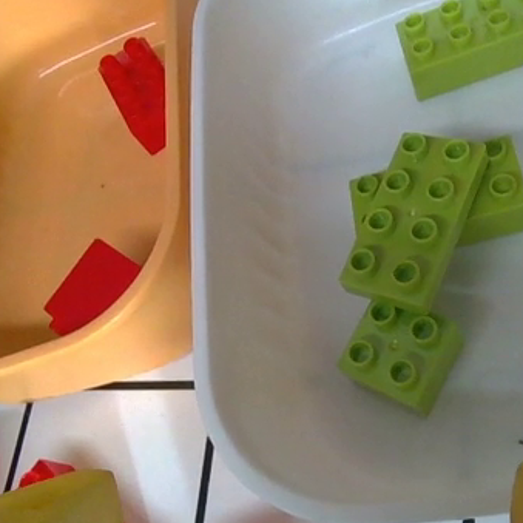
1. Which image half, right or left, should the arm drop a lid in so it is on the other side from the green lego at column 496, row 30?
Left
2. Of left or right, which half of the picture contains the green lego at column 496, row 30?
Right
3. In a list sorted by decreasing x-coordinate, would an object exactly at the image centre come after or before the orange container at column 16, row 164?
Before
